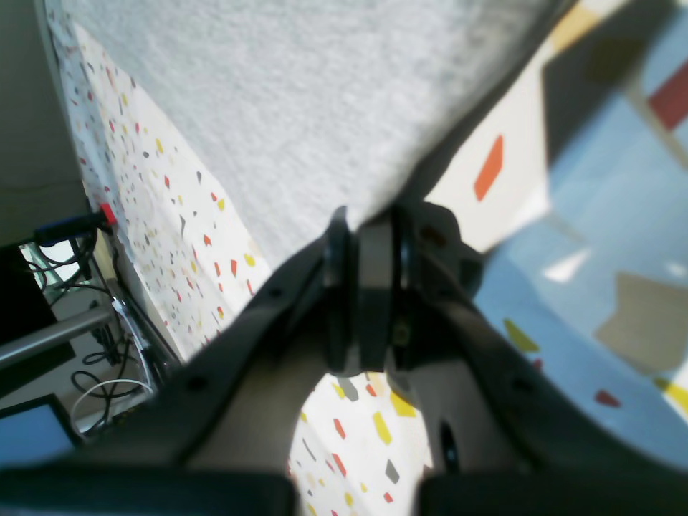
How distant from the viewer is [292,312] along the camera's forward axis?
84mm

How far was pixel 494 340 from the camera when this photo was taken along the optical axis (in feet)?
0.232

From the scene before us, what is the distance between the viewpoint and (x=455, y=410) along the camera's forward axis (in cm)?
7.3

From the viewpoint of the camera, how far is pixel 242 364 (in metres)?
0.067

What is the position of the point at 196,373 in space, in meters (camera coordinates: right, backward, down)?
(-0.024, -0.065, 0.019)

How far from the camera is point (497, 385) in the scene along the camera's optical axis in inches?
2.41

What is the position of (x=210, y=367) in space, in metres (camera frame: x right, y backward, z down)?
(-0.022, -0.066, 0.018)

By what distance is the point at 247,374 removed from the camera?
0.217 ft

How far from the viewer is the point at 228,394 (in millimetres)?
61

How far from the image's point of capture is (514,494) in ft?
0.127

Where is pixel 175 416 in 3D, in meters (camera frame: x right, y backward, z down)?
(-0.024, -0.058, 0.023)

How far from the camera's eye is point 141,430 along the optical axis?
5.6cm
